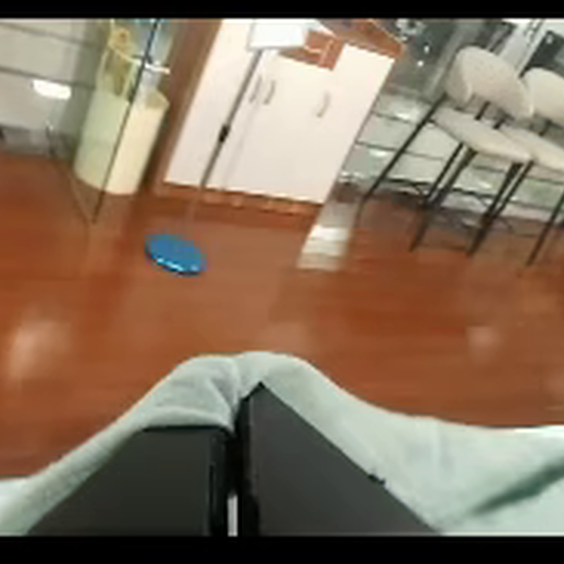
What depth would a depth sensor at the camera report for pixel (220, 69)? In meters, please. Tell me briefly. Roughly 2.87 m.
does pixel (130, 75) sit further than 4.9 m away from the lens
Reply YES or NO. NO
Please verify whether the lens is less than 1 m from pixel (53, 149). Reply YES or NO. NO
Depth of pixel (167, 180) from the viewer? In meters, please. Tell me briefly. About 3.07 m from the camera.
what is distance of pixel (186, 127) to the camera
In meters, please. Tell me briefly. 2.96 m from the camera.
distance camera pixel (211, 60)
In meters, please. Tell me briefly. Depth: 2.83 m.
